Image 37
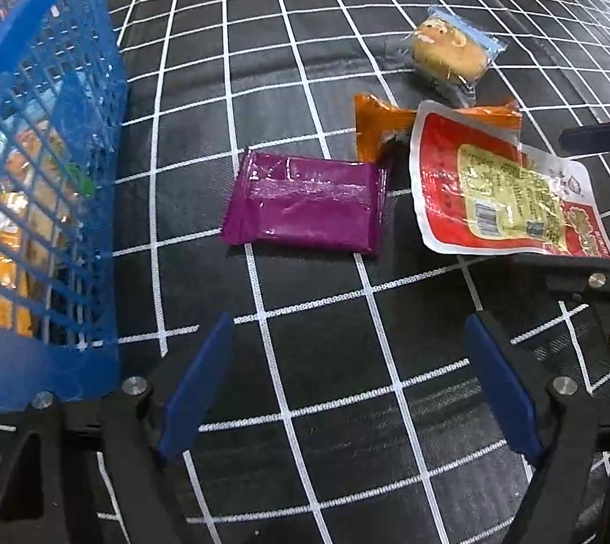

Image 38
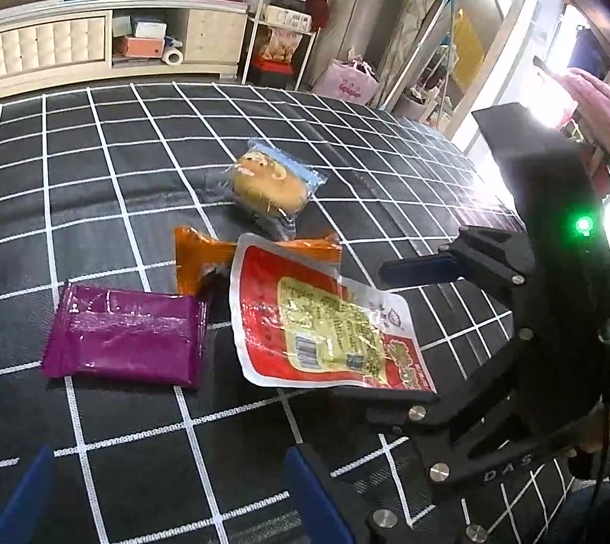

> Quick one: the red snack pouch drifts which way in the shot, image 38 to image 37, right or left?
right
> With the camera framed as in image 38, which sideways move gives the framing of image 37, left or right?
left
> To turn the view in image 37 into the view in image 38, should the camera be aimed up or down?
up
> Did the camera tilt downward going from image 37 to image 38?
no
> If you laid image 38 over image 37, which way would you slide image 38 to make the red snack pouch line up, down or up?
up
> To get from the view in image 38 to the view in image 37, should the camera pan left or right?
left
